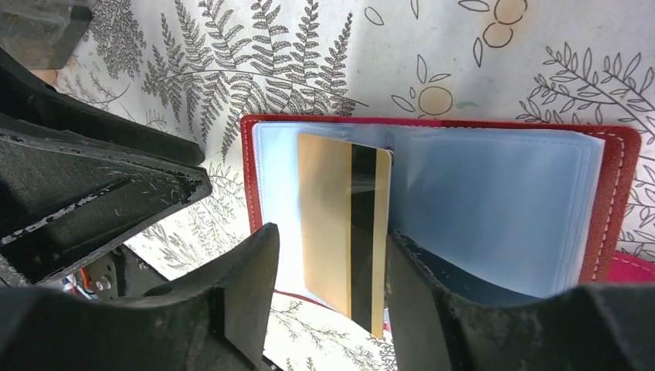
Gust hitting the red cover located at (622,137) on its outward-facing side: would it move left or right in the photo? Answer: Left
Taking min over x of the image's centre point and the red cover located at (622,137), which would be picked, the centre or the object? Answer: The centre
